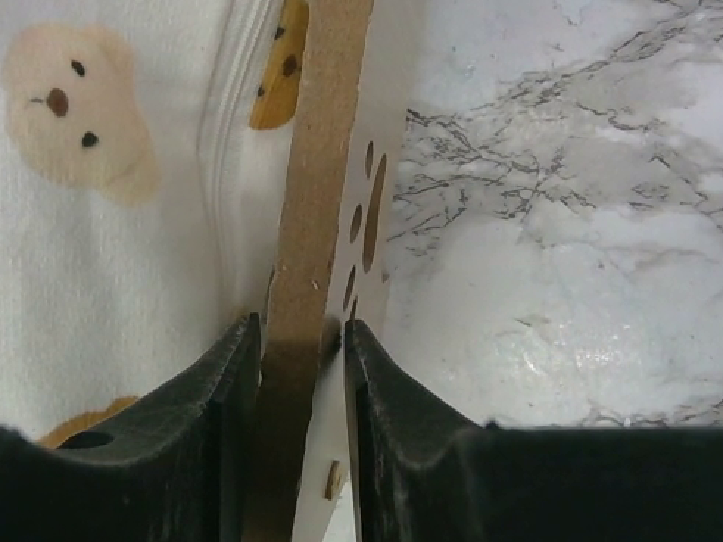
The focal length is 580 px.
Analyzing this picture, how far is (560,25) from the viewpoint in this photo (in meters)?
0.24

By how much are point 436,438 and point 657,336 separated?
0.21m

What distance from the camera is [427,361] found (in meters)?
0.27

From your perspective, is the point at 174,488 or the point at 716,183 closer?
the point at 174,488

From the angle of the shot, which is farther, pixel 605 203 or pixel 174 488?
pixel 605 203

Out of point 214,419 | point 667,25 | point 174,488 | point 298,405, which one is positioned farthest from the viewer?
point 667,25

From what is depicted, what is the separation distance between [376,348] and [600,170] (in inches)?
6.76

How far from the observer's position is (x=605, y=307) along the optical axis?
256 millimetres

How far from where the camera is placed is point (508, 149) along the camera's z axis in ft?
0.83

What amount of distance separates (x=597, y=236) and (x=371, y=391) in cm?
18.9

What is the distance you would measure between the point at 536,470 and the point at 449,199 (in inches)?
9.22

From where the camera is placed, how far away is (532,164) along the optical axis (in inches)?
9.97

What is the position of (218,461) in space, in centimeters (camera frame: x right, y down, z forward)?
(-2.2, 2.9, 8.8)

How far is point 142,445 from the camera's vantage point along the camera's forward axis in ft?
0.23

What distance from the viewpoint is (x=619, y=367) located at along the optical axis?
259 millimetres

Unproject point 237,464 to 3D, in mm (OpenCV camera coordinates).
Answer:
(-22, 35, 104)

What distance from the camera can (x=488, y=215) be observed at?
259 mm

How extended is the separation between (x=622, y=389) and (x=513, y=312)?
5.7 centimetres

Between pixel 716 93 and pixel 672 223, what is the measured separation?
0.05 m

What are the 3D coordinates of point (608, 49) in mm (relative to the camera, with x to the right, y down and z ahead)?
(103, -92, 242)

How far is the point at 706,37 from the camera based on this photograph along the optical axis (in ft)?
0.77

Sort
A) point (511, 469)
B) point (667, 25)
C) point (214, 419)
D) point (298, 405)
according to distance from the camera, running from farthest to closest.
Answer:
1. point (667, 25)
2. point (298, 405)
3. point (214, 419)
4. point (511, 469)

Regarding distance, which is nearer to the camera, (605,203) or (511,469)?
(511,469)
